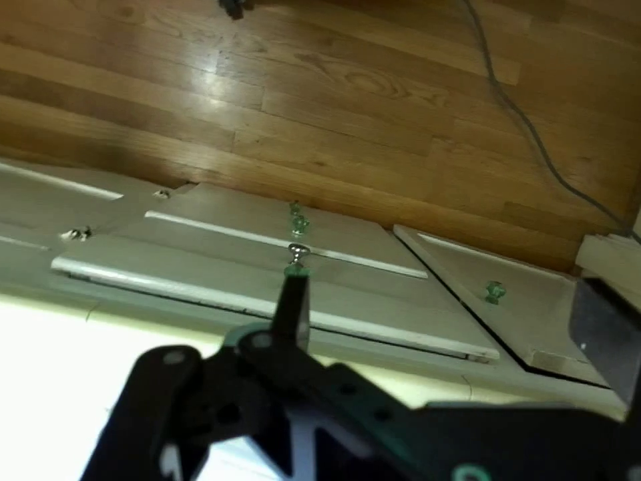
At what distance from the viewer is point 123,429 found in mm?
89

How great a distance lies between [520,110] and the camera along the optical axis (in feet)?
3.77

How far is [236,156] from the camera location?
114.7 cm

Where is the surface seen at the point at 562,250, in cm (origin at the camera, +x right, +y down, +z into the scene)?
(62.4, 2.7, 123.3)

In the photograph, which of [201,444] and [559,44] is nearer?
[201,444]

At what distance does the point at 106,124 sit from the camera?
1.11 m

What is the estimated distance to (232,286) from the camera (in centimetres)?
49.1

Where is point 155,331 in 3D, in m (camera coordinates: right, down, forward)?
(-0.123, 0.068, 0.373)

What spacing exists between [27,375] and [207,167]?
0.82 meters

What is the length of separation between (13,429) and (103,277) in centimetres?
13.4

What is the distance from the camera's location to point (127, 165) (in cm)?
113.5

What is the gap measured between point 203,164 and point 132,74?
0.24m

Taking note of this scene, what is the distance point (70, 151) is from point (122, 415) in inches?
46.28

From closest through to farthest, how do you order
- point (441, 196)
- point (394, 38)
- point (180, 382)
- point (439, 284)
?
point (180, 382), point (439, 284), point (394, 38), point (441, 196)

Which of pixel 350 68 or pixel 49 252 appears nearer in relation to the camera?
pixel 49 252

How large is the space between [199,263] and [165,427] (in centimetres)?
46.4

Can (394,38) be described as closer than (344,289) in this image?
No

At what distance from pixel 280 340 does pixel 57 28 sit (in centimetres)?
119.0

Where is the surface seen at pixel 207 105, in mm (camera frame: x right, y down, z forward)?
(-252, -305, 1120)

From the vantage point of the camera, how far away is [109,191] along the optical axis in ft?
2.79

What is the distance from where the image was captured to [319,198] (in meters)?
1.18

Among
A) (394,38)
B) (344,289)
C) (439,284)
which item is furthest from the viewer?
(394,38)

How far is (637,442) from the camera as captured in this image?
2.87 inches
